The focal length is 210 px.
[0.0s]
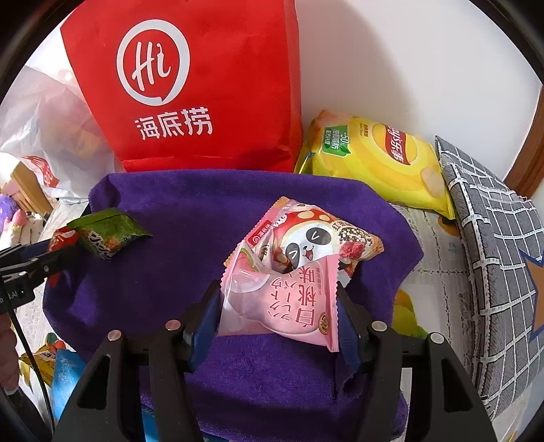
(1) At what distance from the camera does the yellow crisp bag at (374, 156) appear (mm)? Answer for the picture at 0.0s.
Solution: 183 millimeters.
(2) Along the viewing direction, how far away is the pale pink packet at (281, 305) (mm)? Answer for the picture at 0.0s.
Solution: 94 millimeters.
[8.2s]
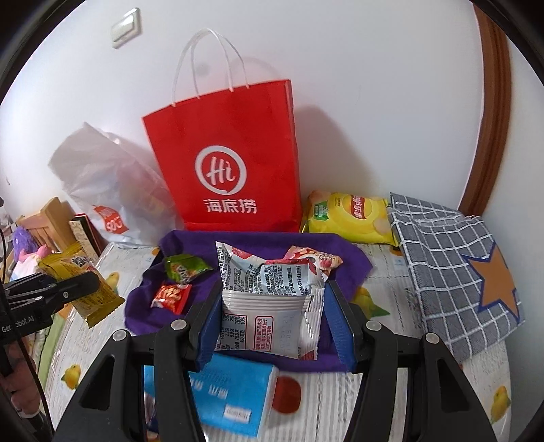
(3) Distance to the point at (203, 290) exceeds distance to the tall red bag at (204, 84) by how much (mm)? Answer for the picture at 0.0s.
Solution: 39 millimeters.
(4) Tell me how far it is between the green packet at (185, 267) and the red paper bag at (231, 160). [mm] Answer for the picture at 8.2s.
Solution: 182 millimeters.
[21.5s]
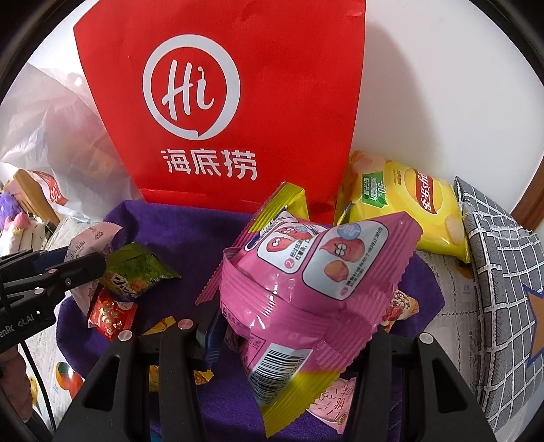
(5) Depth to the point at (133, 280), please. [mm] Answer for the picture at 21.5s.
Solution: 156 millimeters.
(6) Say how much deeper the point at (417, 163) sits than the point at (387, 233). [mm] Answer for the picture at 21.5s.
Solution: 167 millimeters.
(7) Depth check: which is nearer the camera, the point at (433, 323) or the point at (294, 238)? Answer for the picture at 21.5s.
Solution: The point at (294, 238).
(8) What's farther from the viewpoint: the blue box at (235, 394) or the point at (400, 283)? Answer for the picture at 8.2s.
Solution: The point at (400, 283).
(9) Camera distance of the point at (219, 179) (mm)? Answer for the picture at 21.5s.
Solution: 172 millimeters.
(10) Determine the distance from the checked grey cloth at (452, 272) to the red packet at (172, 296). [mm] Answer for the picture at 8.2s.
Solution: 476 millimeters.
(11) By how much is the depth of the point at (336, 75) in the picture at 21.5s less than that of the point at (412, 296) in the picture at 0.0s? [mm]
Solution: 58 millimeters.
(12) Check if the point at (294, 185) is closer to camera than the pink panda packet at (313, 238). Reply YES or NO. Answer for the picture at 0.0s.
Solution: NO.
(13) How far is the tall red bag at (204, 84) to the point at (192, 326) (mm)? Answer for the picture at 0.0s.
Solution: 155 millimeters.
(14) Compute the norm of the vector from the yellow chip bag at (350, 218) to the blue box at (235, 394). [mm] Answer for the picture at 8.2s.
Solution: 326 millimeters.
